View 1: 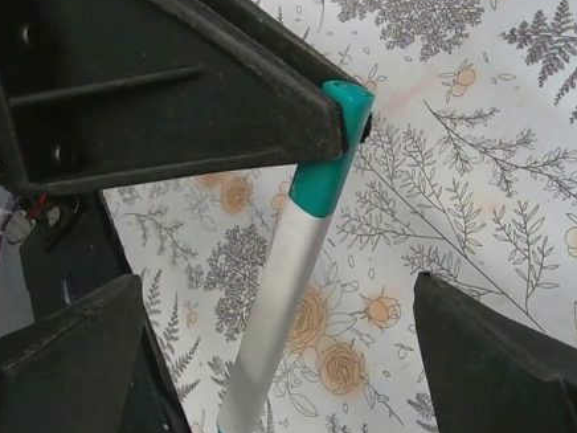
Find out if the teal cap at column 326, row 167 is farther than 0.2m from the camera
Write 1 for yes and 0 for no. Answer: 0
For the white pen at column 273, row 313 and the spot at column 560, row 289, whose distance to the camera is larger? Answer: spot at column 560, row 289
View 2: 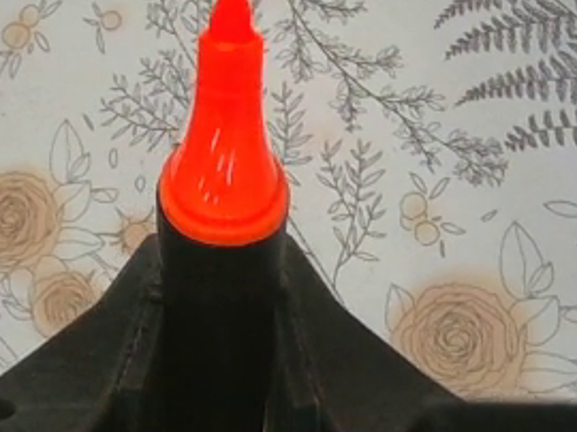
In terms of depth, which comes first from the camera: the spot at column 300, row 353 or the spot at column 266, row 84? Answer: spot at column 300, row 353
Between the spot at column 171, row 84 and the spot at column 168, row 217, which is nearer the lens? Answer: spot at column 168, row 217
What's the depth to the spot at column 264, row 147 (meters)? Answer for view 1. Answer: 0.117
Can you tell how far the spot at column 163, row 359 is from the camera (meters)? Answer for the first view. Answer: 0.368
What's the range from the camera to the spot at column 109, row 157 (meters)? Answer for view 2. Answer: 0.319
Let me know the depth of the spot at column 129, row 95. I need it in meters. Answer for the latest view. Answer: 0.322
